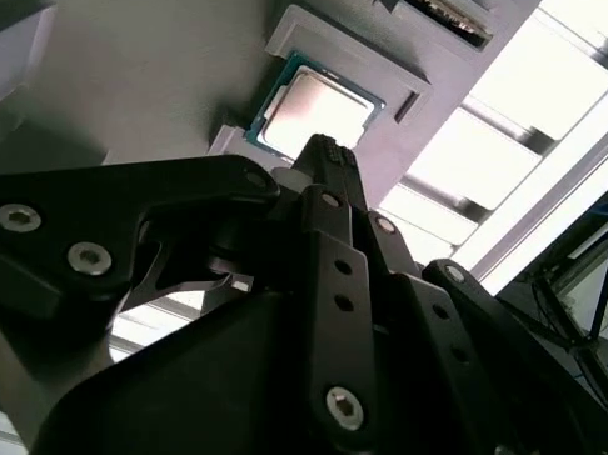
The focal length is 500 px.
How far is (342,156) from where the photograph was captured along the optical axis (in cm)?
15.9

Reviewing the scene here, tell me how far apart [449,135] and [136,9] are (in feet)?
0.416

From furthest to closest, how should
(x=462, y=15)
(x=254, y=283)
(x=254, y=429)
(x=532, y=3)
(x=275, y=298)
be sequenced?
(x=532, y=3) > (x=462, y=15) > (x=254, y=283) > (x=275, y=298) > (x=254, y=429)

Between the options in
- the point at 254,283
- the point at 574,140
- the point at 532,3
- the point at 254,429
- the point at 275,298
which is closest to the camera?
the point at 254,429

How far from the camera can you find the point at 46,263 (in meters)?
0.069

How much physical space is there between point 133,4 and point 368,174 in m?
0.107

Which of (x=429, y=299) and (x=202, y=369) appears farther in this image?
(x=429, y=299)

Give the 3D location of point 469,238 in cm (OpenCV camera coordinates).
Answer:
(7.7, 0.5, 23.3)

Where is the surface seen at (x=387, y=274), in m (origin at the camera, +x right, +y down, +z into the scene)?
(0.018, 0.010, 0.109)

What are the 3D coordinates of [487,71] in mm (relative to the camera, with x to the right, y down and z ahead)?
(69, -59, 185)

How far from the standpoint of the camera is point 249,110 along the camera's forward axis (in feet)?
0.600

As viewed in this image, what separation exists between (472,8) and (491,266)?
0.448ft

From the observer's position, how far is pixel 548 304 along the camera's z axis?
117.3 centimetres

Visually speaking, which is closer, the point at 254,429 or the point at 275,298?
the point at 254,429

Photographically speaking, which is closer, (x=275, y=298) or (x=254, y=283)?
(x=275, y=298)

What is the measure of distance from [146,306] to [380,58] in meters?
0.170

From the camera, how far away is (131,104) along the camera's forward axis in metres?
0.180

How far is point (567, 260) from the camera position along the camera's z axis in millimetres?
1221

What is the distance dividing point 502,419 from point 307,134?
0.396ft

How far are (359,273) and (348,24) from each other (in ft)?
0.343

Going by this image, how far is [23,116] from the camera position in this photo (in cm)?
18.2

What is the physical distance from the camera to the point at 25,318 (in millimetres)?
71

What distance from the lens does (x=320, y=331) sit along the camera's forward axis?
0.248 feet
